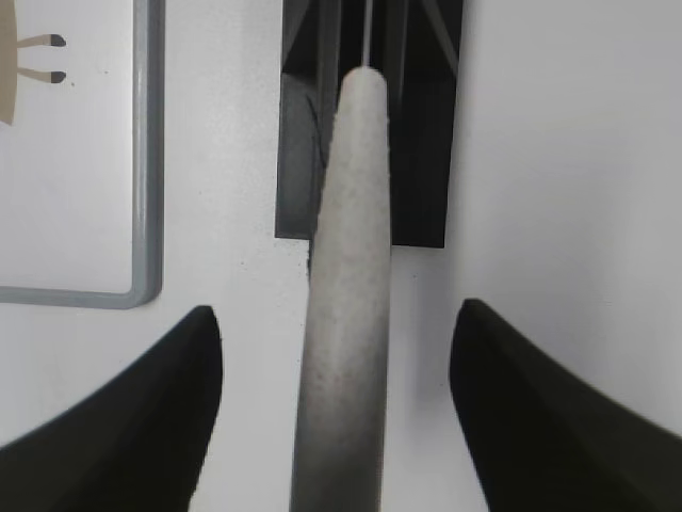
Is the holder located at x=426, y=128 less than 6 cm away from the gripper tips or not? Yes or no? No
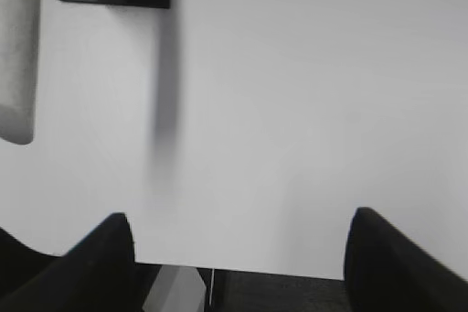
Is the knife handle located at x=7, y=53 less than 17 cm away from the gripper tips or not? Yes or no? Yes
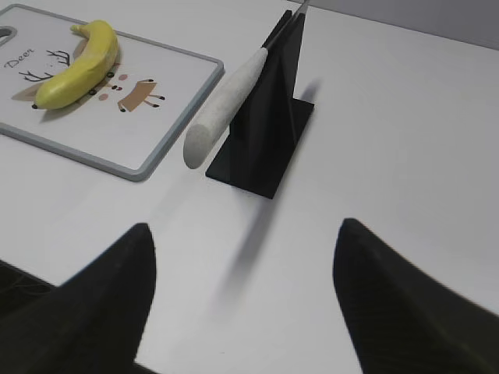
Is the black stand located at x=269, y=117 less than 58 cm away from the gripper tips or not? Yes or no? Yes
